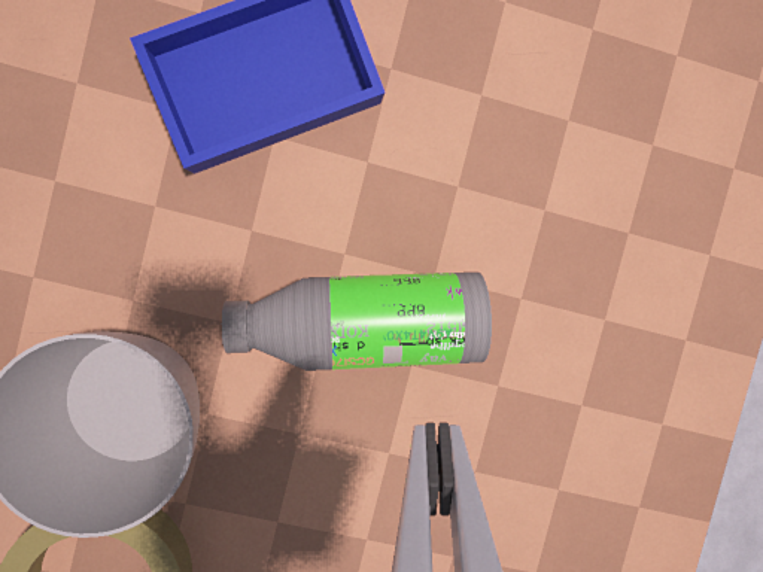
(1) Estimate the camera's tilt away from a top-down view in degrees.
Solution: Roughly 7°
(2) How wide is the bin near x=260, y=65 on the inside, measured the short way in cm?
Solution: Roughly 6.4 centimeters
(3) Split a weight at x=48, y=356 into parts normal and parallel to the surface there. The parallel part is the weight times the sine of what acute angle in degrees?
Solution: Roughly 82°
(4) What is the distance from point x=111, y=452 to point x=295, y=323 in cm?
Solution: Roughly 14.9 centimeters
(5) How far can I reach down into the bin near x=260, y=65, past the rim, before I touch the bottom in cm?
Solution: Roughly 2.2 centimeters
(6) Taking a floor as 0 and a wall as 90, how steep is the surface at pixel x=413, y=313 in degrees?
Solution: Roughly 15°
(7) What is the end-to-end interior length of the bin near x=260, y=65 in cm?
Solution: Roughly 11.0 centimeters
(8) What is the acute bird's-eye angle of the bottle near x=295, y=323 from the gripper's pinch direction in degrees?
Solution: Roughly 1°
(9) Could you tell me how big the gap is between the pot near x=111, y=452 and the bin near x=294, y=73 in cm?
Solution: Roughly 9.6 centimeters
